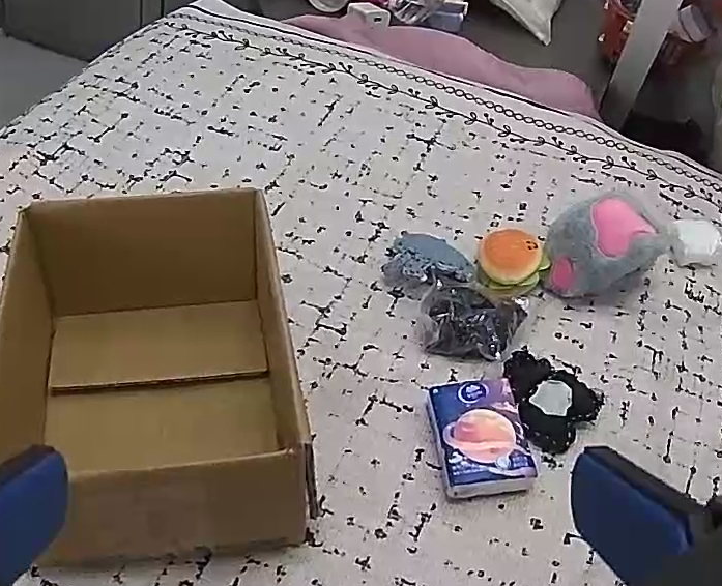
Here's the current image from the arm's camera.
Depth comparison of pixel (618, 377) and pixel (421, 8): the farther is pixel (421, 8).
Measured point to point, the open cardboard box at (144, 365) and the burger toy at (509, 262) are 27 cm apart.
The direct distance between pixel (164, 468) and pixel (421, 8) works out to 80 cm.
Between the burger toy at (509, 262) and the open cardboard box at (144, 365), the greater distance from the camera belongs to the burger toy.
The range from the camera to pixel (390, 112) is 72 cm.
Pixel (164, 468) has a depth from the camera of 32 cm.
